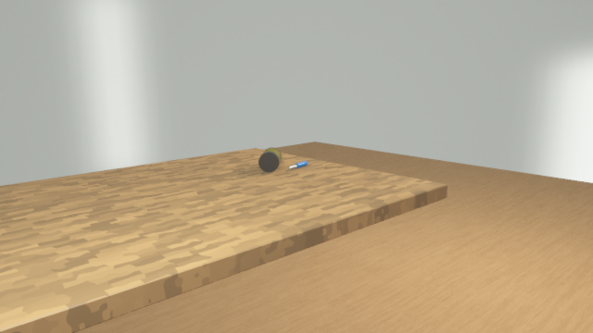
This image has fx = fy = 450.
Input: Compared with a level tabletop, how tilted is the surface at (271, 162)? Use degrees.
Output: about 90 degrees
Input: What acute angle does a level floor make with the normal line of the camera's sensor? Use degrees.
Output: about 12 degrees
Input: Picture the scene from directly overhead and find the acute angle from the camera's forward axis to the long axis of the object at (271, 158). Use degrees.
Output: about 3 degrees
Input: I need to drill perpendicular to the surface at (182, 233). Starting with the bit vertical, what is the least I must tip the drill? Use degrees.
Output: about 0 degrees
